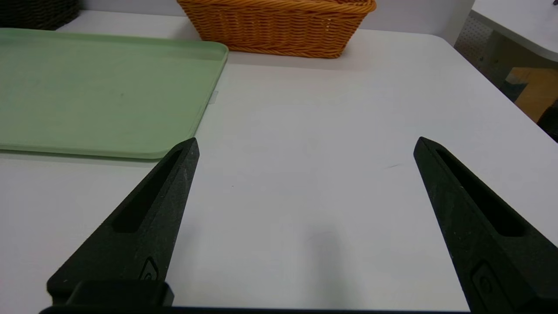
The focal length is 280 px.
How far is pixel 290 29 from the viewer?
0.41 meters

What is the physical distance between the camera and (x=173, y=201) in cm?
9.2

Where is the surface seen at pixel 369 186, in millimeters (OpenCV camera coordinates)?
(77, 25, 250)

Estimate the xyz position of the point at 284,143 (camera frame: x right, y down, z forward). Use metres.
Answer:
(0.004, -0.015, 0.287)

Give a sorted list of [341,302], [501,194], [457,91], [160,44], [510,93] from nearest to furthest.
1. [341,302]
2. [501,194]
3. [457,91]
4. [160,44]
5. [510,93]

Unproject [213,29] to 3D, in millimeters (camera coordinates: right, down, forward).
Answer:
(-103, -197, 427)

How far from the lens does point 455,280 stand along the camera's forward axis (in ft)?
0.62

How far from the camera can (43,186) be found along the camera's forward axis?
229mm

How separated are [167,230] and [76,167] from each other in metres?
0.22

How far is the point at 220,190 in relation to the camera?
0.24 metres

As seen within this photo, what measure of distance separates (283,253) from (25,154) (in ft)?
0.82

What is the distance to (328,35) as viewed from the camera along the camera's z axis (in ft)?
1.37

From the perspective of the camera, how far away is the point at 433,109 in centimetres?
35.6

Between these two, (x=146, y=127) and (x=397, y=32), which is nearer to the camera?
(x=146, y=127)

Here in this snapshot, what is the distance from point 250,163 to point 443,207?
0.617 feet

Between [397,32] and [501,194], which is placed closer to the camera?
[501,194]

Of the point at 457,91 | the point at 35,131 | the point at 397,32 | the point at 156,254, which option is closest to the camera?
the point at 156,254

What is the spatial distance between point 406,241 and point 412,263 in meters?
0.02

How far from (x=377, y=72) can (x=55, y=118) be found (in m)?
0.41

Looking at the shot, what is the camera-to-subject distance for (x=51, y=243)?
19.3cm

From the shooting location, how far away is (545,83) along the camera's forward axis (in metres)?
1.80

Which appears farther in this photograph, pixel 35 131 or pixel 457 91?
pixel 457 91

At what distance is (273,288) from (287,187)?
8.8cm
